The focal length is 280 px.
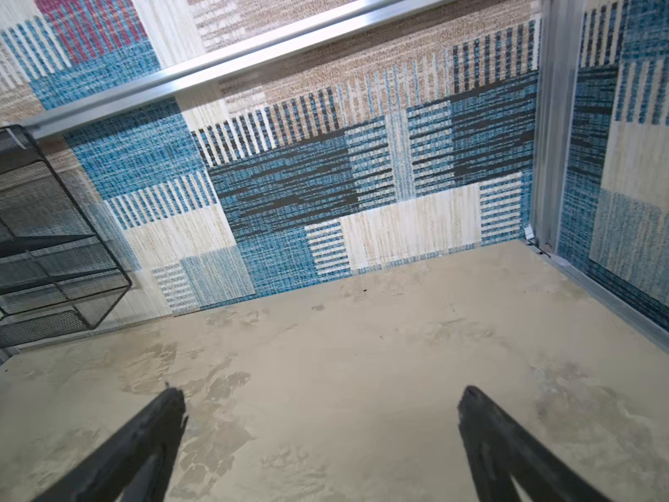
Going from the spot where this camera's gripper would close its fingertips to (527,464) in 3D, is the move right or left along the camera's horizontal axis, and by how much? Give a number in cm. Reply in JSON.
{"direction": "right", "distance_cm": 5.0}

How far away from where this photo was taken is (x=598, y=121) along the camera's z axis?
38.2 cm

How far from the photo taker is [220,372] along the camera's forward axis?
42.6 cm

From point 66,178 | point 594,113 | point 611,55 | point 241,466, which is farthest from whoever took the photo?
point 66,178

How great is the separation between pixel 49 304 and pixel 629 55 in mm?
1031

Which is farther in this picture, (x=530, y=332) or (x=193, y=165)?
(x=193, y=165)

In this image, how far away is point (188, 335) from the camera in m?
0.522

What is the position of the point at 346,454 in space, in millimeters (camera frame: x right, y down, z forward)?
(12, 196, 293)

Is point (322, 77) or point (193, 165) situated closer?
point (322, 77)

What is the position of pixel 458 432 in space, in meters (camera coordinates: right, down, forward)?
(0.123, 0.169, 0.291)

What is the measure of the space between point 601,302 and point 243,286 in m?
0.583

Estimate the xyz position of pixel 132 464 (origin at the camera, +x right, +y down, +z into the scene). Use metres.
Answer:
(-0.052, 0.051, 0.070)

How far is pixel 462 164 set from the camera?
48.7cm

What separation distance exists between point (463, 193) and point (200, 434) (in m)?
0.527

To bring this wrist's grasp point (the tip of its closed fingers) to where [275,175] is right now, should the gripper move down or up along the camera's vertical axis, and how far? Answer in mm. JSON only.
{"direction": "up", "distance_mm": 177}

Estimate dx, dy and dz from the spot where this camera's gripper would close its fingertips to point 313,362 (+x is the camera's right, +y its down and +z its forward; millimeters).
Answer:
(-26, 100, 310)

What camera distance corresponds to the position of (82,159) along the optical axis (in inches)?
18.73

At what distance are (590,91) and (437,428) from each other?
1.453 ft

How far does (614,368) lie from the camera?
0.313 meters

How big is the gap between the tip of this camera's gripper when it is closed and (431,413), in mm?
268

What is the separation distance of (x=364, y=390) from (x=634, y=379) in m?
0.272

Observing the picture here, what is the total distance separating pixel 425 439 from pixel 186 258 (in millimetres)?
510

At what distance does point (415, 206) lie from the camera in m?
0.519

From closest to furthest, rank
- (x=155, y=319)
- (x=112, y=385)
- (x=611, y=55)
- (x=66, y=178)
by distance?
(x=611, y=55) → (x=112, y=385) → (x=66, y=178) → (x=155, y=319)

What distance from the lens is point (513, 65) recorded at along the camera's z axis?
1.394 feet

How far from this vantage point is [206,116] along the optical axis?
454 millimetres
